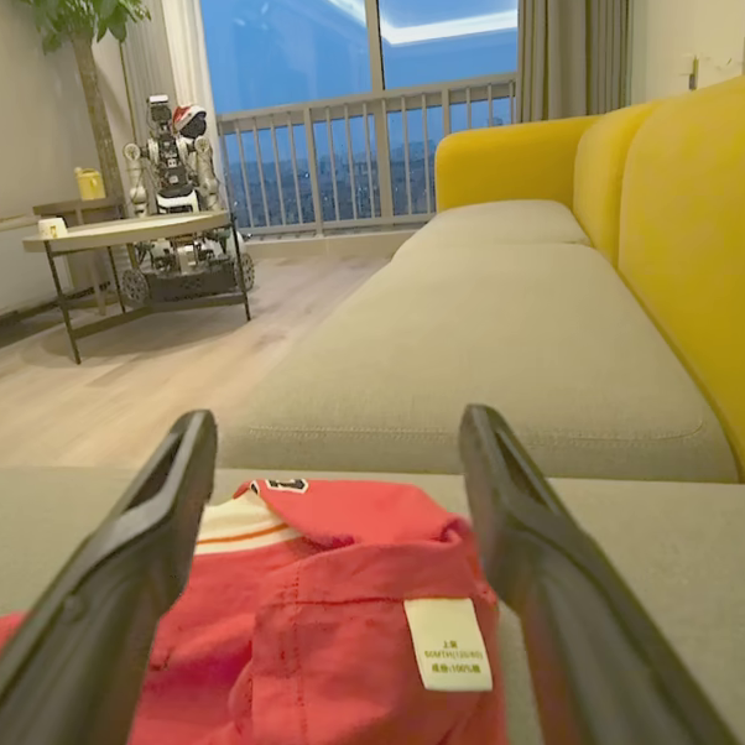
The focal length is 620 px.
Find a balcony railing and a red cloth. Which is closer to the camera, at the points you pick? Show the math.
Balcony railing: at (324, 159), depth: about 366.9 cm
Red cloth: at (281, 687), depth: about 20.2 cm
Compare the depths: 20.2 < 366.9
Closer to the camera: red cloth
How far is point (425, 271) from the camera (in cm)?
126.3
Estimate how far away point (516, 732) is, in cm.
24.5
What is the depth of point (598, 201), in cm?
159.5
